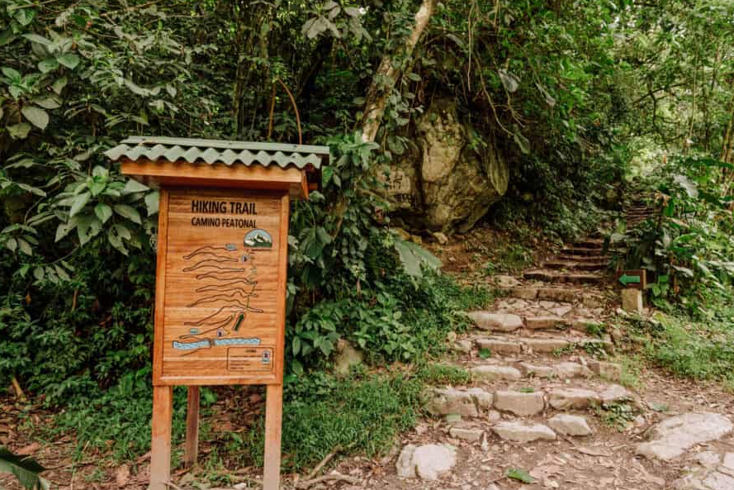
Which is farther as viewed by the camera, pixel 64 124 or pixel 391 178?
pixel 391 178

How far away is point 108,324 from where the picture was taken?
4.35 meters

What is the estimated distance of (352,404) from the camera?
11.4 ft

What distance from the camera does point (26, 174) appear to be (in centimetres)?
361

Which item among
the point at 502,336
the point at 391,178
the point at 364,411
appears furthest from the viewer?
the point at 391,178

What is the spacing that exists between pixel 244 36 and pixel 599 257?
6.10 meters

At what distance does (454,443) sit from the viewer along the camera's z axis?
330 centimetres

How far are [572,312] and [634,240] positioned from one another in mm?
1505

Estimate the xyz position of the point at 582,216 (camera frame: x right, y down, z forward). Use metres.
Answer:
(4.44, -0.59, 8.95)

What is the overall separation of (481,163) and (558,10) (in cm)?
243

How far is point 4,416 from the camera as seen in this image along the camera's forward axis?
369 centimetres

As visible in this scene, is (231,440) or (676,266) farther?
(676,266)

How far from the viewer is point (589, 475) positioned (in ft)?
9.52

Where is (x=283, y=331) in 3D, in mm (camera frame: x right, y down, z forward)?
(-492, 518, 2651)

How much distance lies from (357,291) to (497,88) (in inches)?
149

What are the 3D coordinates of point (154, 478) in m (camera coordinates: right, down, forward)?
(-1.25, 1.38, 2.64)

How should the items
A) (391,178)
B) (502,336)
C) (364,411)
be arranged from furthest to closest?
(391,178), (502,336), (364,411)

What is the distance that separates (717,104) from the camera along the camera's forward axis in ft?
21.0

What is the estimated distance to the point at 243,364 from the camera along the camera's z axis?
8.62 ft

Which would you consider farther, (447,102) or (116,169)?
(447,102)

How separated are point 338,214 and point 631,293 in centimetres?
372

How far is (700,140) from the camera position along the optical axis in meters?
7.10

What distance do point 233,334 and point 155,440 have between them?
31.0 inches
